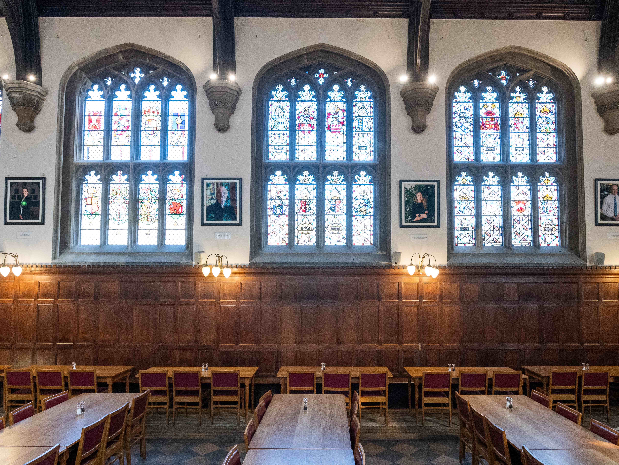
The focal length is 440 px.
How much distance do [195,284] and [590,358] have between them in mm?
8891

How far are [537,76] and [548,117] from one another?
1035mm

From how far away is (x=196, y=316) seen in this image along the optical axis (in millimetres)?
9788

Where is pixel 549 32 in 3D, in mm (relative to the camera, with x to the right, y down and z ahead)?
(5660, -4694, 10245)

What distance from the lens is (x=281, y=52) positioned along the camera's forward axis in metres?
10.3

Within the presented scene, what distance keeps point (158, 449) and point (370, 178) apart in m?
6.96

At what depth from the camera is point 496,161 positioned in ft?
34.1

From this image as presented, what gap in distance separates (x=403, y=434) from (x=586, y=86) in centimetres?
876

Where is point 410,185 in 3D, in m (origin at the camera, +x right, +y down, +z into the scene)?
(2.28, -1.06, 9.91)

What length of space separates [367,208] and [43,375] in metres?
7.40

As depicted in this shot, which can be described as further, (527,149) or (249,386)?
(527,149)

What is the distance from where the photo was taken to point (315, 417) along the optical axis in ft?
18.9

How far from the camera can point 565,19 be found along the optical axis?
403 inches

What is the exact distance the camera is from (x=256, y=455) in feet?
14.7

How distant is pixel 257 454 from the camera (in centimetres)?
450

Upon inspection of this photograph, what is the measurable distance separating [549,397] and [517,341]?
3634mm

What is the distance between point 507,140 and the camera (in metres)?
10.4

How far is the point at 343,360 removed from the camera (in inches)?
378

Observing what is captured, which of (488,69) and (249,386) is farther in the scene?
(488,69)

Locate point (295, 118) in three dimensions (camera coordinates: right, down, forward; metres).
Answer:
(-0.34, -2.72, 10.54)
